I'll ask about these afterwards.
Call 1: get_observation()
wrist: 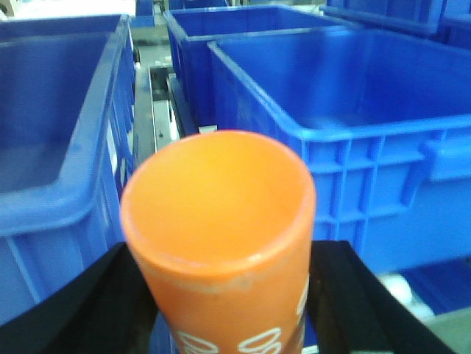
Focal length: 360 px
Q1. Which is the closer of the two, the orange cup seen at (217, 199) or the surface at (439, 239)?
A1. The orange cup seen at (217, 199)

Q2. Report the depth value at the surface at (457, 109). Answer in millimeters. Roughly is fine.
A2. 493 millimeters

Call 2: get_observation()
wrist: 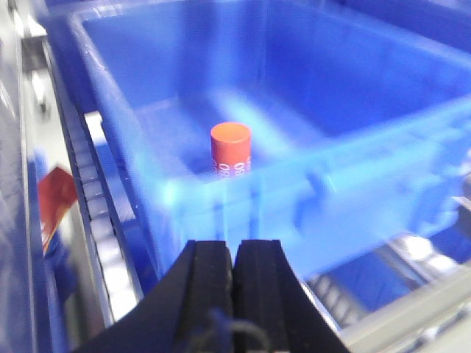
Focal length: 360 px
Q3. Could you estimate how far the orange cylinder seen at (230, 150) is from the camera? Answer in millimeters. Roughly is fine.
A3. 395 millimeters

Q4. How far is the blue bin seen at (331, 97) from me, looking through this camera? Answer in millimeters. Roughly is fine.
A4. 503 millimeters

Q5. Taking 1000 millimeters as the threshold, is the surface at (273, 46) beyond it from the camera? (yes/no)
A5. No

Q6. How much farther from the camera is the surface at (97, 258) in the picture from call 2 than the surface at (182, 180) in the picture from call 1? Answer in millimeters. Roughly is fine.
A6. 288 millimeters

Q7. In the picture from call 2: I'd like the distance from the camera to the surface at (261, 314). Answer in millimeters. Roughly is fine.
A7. 76 millimeters

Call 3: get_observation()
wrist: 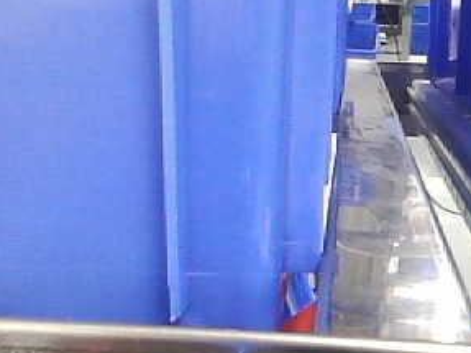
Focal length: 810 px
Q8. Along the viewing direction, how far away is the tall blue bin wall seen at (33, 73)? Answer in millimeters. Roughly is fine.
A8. 216 millimeters

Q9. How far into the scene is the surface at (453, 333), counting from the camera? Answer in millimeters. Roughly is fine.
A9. 218 millimeters

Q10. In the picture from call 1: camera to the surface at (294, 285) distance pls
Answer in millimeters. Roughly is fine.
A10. 83 millimeters

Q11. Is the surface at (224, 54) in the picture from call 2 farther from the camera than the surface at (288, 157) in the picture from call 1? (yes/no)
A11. Yes

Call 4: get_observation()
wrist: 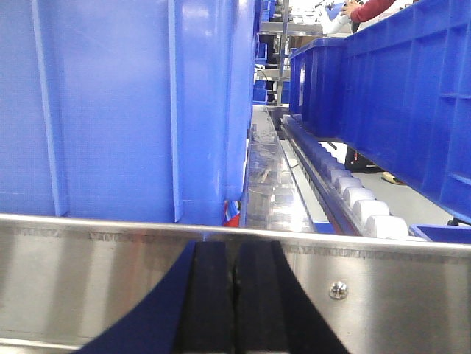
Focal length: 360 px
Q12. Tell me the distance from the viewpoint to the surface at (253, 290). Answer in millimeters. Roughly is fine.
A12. 84 millimeters

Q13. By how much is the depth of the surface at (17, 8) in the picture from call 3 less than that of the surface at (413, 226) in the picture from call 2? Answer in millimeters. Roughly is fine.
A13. 155 millimeters

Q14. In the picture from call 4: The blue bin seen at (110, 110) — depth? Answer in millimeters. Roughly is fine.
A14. 197 millimeters

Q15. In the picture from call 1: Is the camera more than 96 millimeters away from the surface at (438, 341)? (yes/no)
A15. No

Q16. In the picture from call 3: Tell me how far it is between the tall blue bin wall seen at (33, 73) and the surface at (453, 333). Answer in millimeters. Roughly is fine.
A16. 131 millimeters

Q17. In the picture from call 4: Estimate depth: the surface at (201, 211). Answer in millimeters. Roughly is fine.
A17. 234 millimeters

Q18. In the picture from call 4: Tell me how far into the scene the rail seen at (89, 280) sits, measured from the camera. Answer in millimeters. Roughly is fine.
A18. 161 millimeters

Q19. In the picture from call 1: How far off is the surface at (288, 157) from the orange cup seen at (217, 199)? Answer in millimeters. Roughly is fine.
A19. 22 millimeters

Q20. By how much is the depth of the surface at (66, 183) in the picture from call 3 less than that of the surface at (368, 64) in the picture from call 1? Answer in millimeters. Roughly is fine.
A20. 448 millimeters

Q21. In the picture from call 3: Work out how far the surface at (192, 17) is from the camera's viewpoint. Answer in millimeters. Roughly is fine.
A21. 207 millimeters

